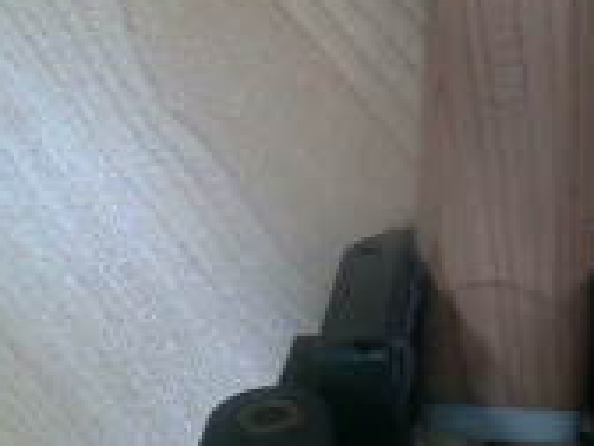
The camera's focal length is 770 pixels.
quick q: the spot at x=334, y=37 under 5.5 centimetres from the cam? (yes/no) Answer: no
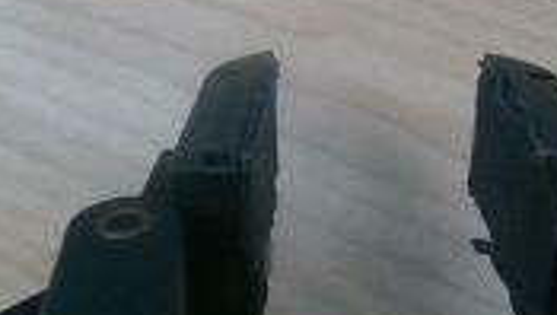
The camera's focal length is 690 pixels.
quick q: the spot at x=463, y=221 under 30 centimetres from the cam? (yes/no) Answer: yes
